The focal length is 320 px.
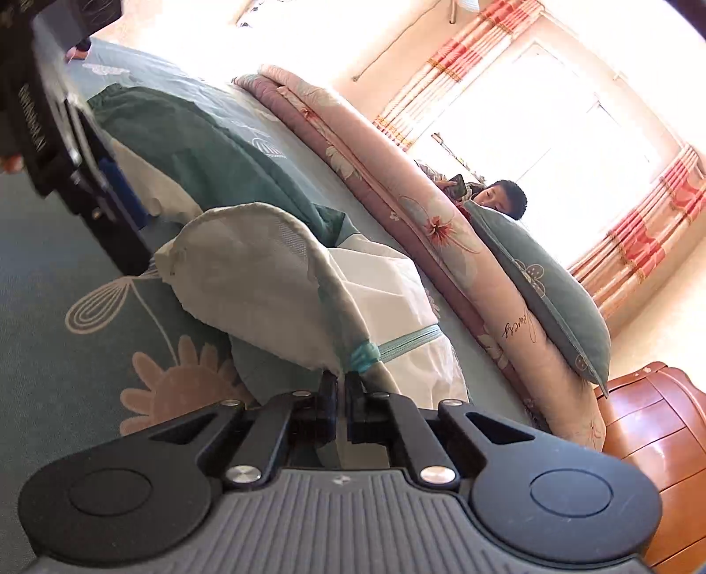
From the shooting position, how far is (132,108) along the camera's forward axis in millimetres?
276

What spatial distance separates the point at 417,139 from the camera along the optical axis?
2377 mm

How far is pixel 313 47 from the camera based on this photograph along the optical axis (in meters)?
1.689

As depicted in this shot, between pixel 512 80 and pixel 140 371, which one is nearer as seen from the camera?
pixel 140 371

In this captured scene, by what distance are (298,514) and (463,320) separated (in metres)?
0.931

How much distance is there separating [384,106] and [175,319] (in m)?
2.749

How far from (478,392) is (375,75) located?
2.602 meters

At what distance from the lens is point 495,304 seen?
32.66 inches

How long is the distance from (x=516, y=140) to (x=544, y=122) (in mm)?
315

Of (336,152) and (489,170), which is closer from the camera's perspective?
(336,152)

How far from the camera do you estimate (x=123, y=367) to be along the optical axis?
0.217 m

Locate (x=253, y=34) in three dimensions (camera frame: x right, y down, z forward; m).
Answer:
(-0.492, -1.515, 1.340)

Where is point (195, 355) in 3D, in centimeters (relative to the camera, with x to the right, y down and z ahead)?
(-13.0, 4.6, 27.1)

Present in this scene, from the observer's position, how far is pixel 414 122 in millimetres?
2260

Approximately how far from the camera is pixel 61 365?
0.175 metres

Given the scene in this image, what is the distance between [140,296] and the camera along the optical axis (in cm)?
26.6

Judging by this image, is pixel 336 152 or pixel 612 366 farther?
pixel 612 366
